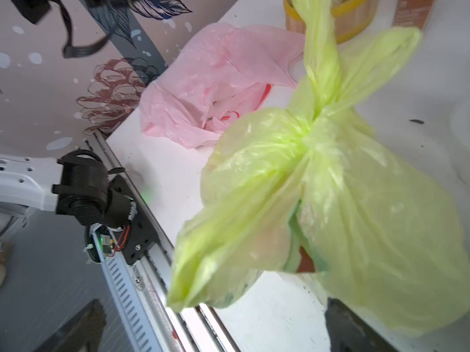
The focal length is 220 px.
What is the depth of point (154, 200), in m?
0.448
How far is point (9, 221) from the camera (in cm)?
61.2
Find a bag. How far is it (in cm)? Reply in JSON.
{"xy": [223, 73], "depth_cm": 50.9}
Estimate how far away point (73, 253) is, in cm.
47.6
